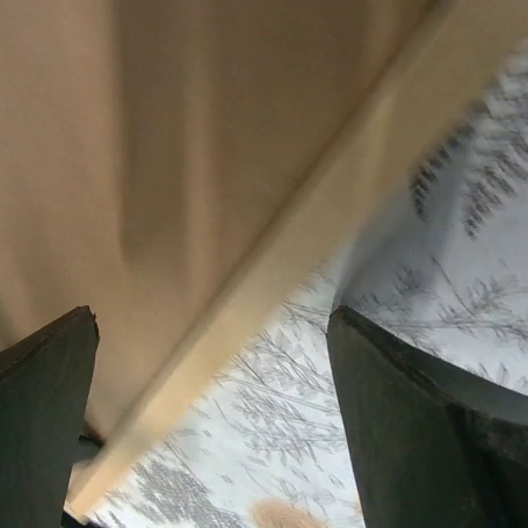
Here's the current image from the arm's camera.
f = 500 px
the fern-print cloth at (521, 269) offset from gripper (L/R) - Right 75 mm
